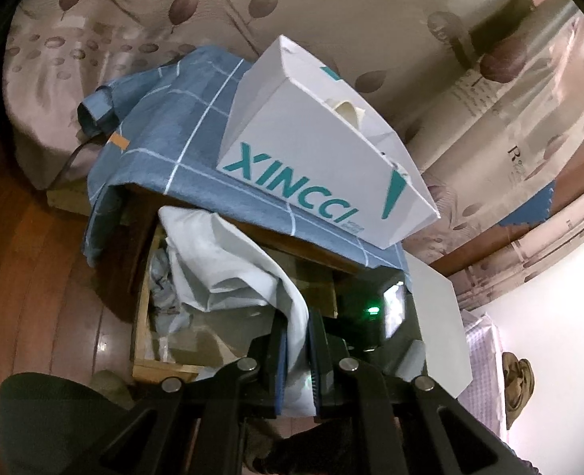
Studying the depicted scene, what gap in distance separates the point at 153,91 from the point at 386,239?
47.7cm

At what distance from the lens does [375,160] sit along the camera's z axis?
221 mm

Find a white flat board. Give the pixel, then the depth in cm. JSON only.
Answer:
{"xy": [440, 326], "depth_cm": 52.6}

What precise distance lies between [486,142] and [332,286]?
0.538 metres

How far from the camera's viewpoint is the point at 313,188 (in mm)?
259

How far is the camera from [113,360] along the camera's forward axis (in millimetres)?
406

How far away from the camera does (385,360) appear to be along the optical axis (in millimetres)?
164

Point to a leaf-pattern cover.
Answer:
(100, 25)

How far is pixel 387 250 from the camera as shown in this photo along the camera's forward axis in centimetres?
39.9

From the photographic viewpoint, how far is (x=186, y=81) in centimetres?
26.4

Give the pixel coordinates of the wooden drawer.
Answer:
(160,369)

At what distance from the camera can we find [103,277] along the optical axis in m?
0.479

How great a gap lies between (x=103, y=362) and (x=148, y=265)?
0.372 meters

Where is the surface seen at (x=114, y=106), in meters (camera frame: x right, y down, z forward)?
(-0.332, -0.250, 0.321)

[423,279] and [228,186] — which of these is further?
[423,279]

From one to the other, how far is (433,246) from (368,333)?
2.591 ft

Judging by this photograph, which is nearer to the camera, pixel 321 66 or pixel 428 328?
pixel 321 66

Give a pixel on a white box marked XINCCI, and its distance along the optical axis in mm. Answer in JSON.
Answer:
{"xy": [320, 152], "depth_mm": 218}

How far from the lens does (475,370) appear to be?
0.887 meters

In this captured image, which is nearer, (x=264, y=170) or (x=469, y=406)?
(x=264, y=170)

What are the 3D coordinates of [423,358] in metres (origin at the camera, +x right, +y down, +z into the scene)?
(0.123, 0.113, 0.186)
